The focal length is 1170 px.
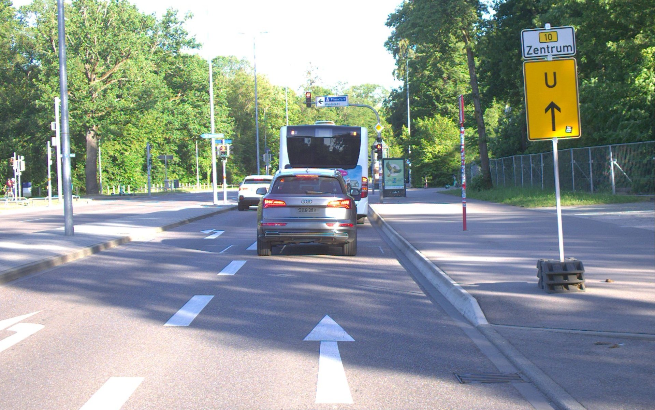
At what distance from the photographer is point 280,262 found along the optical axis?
66.2ft

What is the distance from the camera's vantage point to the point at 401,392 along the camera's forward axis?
8.42 meters

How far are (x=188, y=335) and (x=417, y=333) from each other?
2220mm

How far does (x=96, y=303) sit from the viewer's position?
13.7m

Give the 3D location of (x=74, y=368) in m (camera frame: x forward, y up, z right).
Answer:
(9.25, -1.32, -1.99)

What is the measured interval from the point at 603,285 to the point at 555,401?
18.2 feet

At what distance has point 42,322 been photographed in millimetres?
11881

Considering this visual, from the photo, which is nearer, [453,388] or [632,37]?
[453,388]

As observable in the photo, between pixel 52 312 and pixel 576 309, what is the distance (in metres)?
5.70

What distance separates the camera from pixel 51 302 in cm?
1377

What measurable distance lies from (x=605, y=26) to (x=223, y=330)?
37162 millimetres

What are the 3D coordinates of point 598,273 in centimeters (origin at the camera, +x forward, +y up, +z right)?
(1518, -94, 354)

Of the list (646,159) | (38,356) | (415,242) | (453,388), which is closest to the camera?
(453,388)

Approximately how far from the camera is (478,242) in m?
22.2

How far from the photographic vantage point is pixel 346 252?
22.9 meters

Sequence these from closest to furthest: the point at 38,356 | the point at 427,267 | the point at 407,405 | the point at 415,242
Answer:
the point at 407,405 < the point at 38,356 < the point at 427,267 < the point at 415,242

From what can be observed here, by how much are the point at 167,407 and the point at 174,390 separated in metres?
0.63

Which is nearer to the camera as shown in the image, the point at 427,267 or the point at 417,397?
the point at 417,397

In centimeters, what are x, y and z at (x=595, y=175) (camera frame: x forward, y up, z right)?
(5243, 115, 1212)

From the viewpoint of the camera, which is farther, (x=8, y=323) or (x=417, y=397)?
(x=8, y=323)

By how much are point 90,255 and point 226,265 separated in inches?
130

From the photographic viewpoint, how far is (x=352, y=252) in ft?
71.7

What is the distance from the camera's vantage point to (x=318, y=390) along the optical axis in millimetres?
8494
